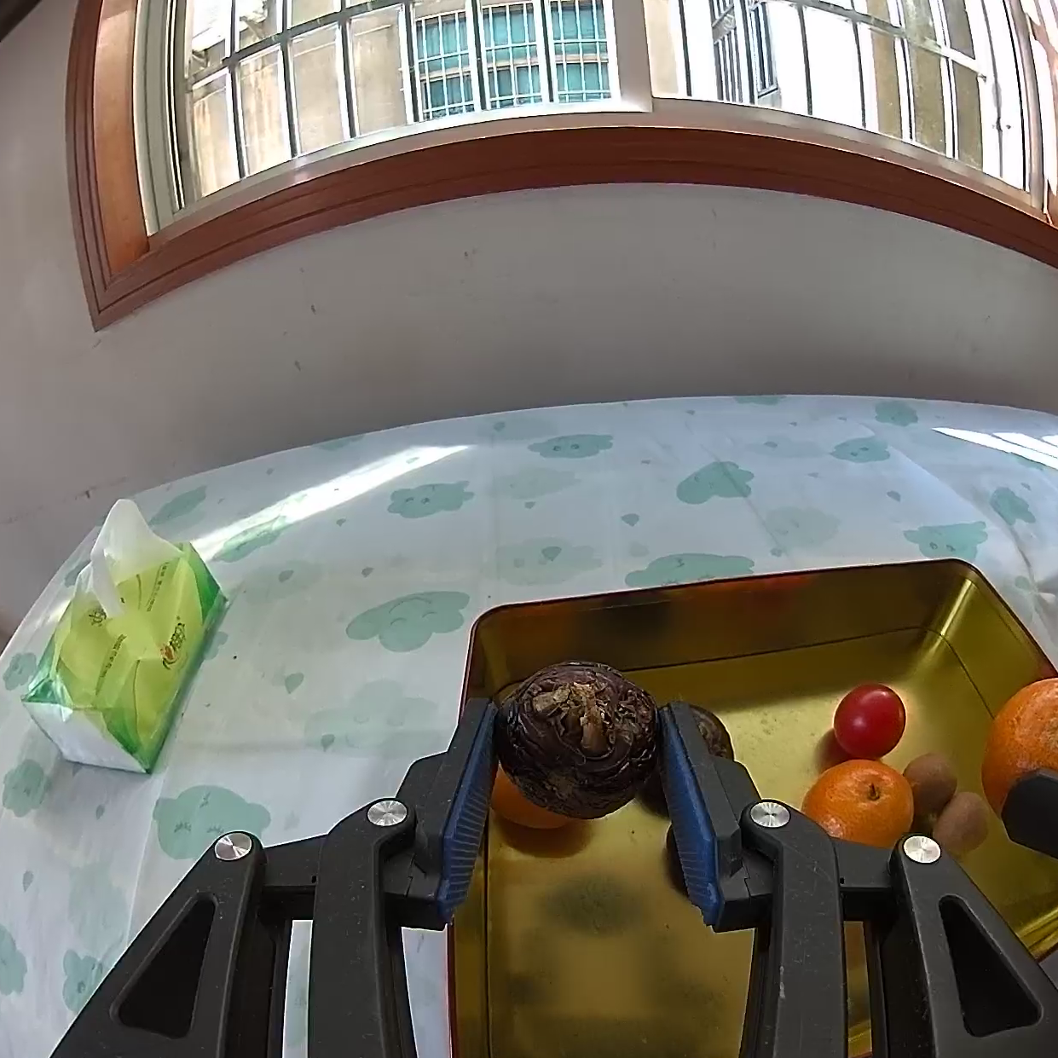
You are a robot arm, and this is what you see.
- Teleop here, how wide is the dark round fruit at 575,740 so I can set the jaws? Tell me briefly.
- roughly 3.5 centimeters
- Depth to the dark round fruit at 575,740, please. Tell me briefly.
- That's 10.4 centimeters.
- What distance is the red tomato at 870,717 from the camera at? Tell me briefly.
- The red tomato at 870,717 sits about 17.7 centimeters away.
